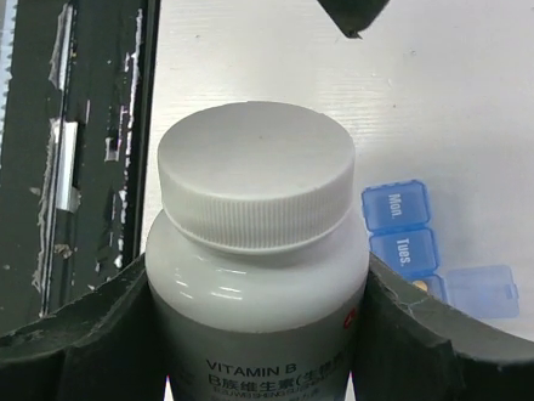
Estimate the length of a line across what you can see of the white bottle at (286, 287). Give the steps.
Actual size ≈ 4.3 cm
Edges: (152, 287), (362, 287)
Apparent size = 362 - 152 = 210 px
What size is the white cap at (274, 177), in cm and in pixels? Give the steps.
Actual size ≈ 3.5 cm
Edges: (160, 177), (352, 177)
Apparent size = 352 - 160 = 192 px
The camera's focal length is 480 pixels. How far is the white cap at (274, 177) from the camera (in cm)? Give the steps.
Distance = focal length × actual size / apparent size = 480 × 3.5 / 192 = 8.8 cm
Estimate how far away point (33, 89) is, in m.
0.378
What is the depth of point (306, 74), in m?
0.335
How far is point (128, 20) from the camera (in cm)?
37.0
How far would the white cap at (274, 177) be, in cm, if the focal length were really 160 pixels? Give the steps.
Distance = focal length × actual size / apparent size = 160 × 3.5 / 192 = 2.9 cm
